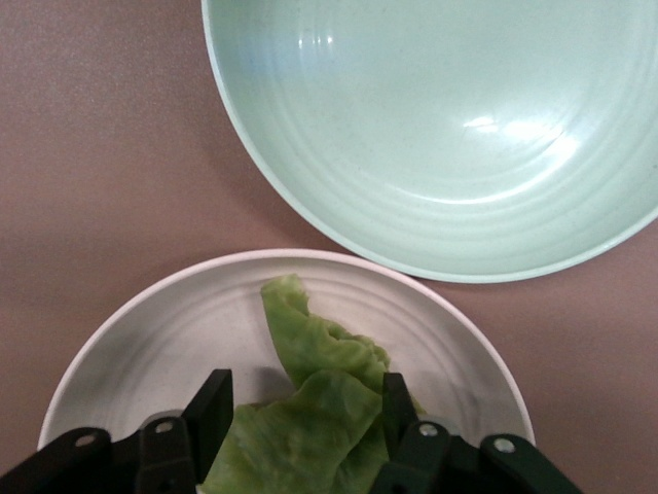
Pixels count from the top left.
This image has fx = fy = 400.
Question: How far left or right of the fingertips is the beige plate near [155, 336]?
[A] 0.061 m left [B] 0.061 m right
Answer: [A]

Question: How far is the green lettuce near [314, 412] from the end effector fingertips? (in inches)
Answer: 0.4 in.

